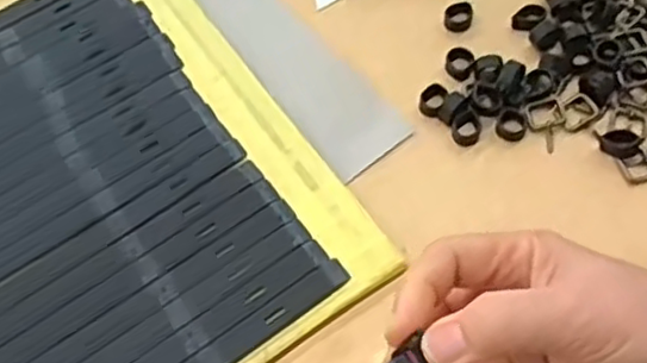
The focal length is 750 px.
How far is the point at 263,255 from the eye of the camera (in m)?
0.404

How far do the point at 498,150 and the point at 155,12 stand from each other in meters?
0.240

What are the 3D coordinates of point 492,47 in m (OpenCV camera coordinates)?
(0.107, -0.085, 0.473)

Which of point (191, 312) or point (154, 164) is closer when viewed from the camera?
point (191, 312)

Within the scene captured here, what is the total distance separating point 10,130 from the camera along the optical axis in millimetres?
460

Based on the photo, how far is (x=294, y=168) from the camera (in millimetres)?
432

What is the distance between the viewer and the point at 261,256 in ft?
1.325

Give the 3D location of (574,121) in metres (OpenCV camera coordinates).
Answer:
(0.149, -0.035, 0.442)

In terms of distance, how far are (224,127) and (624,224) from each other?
0.771 ft

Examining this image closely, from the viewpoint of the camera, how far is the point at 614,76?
44.2 cm

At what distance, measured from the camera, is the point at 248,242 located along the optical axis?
0.409 m

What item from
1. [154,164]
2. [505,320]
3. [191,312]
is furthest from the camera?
[154,164]

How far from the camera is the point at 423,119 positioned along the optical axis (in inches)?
17.72

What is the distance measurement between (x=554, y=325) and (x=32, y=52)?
0.370 metres

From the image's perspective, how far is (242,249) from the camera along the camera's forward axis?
0.408 metres

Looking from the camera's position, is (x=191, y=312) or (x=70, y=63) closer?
(x=191, y=312)

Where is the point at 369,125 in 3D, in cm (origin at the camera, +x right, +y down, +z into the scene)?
(2.8, -3.3, 44.8)

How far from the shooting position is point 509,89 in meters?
0.441

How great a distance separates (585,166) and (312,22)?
19.8 cm

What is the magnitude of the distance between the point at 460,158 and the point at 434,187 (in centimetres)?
2.5

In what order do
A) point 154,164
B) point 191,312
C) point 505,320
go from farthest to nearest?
point 154,164 > point 191,312 > point 505,320

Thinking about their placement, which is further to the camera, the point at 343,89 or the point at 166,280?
the point at 343,89

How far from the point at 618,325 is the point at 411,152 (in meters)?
0.185
